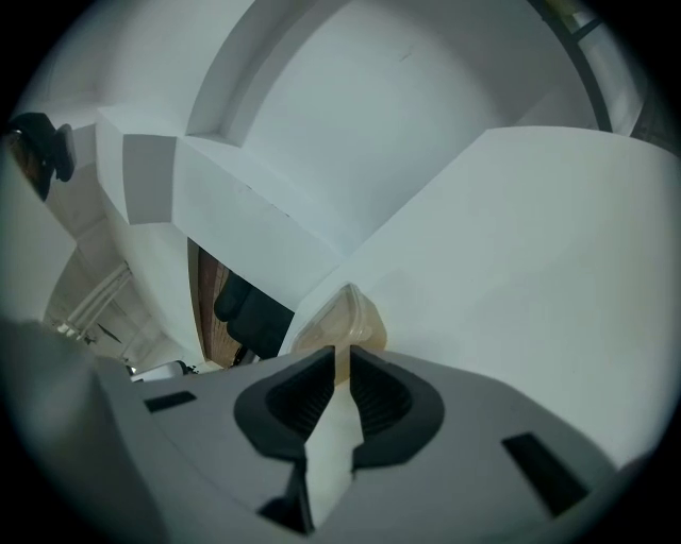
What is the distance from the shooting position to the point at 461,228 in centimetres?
16.9

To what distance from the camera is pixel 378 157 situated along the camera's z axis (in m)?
0.439

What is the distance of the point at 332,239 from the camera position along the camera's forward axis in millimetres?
497

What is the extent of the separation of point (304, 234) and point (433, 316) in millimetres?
399

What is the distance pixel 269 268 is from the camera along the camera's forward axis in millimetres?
568

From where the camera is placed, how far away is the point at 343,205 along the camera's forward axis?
0.557 meters

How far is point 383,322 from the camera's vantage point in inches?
7.61

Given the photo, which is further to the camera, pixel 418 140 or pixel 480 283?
pixel 418 140

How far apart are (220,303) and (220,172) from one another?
751 mm

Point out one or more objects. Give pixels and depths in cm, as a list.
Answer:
- box (344, 316): 18.8 cm

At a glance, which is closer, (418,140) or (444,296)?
(444,296)

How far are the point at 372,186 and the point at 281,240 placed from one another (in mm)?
349

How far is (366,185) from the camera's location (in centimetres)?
50.0

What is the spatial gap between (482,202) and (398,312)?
0.179m

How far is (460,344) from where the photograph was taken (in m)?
0.103

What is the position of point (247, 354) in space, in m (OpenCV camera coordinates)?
(-0.834, 0.761, 1.222)

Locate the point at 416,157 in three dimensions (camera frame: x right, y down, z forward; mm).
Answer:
(237, -350, 415)

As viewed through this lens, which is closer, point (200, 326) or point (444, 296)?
point (444, 296)
